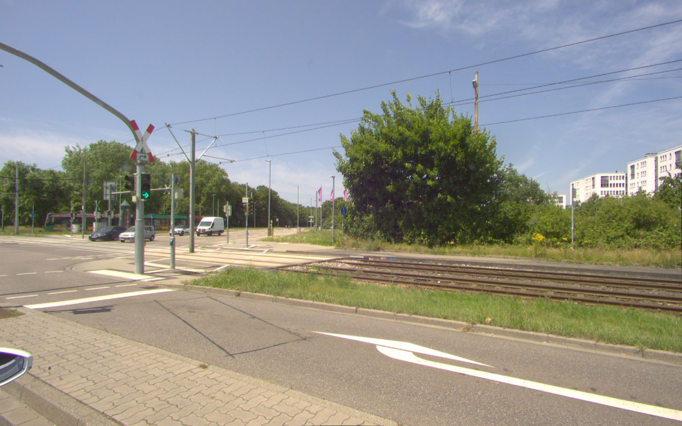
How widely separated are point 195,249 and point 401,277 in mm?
16565

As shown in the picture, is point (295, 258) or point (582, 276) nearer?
point (582, 276)

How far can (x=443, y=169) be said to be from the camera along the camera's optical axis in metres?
22.0

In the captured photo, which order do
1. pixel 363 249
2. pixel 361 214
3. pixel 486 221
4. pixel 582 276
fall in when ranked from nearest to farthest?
pixel 582 276 < pixel 486 221 < pixel 363 249 < pixel 361 214

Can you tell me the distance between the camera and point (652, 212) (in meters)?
18.4

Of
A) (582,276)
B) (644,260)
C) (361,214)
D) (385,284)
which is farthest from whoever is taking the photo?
(361,214)

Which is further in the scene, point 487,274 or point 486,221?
point 486,221

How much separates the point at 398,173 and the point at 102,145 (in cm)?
7574

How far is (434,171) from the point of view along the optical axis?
76.1ft

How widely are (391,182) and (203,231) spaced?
34.7 metres

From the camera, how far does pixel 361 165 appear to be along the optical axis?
24.4m

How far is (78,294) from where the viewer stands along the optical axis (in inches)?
299

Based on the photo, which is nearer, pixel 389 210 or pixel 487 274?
pixel 487 274

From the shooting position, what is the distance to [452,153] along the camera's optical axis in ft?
69.8

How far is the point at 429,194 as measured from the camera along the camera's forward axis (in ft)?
76.5

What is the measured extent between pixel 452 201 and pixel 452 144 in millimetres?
3465

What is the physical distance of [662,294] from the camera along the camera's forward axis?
9.33 metres

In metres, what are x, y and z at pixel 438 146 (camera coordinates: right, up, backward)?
(5.83, 4.25, -21.04)

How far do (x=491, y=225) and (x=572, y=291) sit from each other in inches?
492

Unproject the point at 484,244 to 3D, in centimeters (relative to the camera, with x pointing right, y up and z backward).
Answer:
(892, -150, -2177)

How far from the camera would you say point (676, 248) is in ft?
54.3

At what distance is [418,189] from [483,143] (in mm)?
4926

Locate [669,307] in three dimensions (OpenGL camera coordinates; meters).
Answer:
(7.50, -1.94, -7.98)
